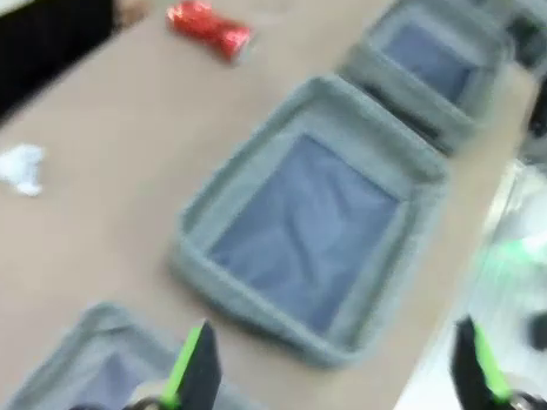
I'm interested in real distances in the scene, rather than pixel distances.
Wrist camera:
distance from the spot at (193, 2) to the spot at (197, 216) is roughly 33.0 centimeters
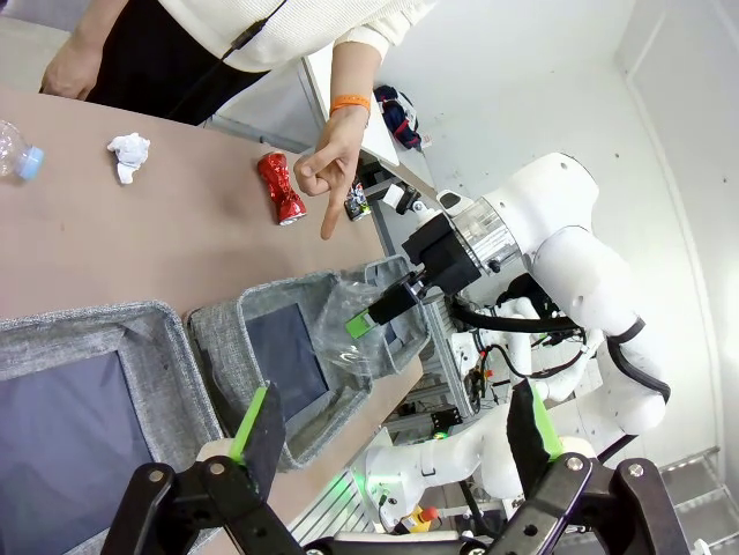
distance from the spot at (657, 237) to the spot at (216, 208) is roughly 347.3 centimeters
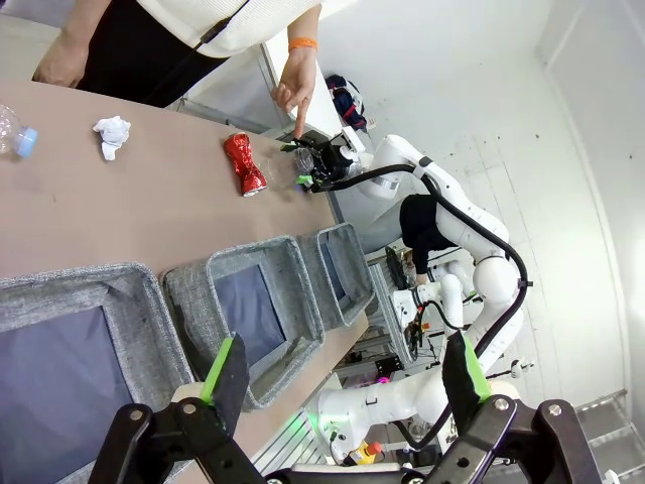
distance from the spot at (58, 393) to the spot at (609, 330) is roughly 419.0 centimeters
